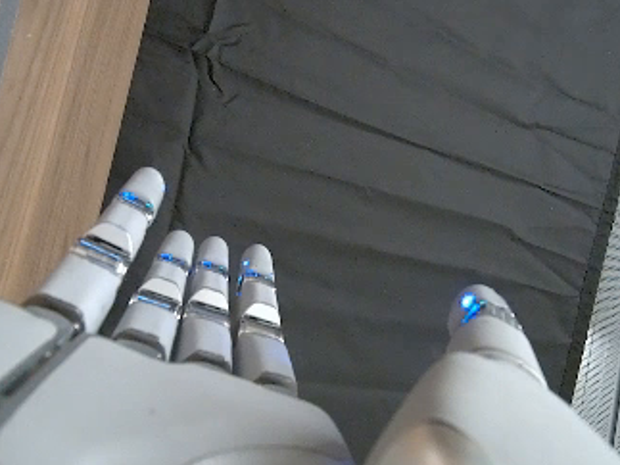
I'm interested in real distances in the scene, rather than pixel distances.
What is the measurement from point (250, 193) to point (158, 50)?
211 millimetres

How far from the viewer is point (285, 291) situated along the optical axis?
630 millimetres

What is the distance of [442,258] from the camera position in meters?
0.721

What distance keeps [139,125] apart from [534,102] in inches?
25.98

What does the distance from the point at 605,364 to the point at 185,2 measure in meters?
1.656

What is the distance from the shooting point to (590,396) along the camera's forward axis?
1.515m

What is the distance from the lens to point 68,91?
12.10 inches

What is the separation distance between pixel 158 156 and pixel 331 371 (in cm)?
38.8

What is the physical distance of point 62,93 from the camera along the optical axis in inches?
11.76

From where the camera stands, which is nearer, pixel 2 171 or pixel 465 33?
pixel 2 171

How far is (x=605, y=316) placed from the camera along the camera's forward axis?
1.545 meters

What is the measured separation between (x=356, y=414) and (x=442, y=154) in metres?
0.415

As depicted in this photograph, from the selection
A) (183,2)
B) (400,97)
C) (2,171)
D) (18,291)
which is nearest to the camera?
(2,171)

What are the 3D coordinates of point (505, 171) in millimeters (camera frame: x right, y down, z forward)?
(335, -94, 761)

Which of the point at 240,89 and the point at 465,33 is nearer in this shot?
the point at 240,89

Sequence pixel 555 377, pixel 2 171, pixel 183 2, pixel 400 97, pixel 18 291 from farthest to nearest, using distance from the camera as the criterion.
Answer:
pixel 555 377 → pixel 400 97 → pixel 183 2 → pixel 18 291 → pixel 2 171

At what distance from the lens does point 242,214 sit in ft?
1.999

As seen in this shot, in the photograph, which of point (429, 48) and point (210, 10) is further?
point (429, 48)

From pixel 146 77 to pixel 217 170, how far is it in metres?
0.143

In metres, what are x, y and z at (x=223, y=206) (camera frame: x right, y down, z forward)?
(-0.124, -0.033, 0.599)

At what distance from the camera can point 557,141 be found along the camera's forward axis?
0.794 m

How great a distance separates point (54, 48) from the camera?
0.275 meters

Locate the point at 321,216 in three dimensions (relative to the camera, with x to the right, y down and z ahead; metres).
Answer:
(0.015, -0.022, 0.651)
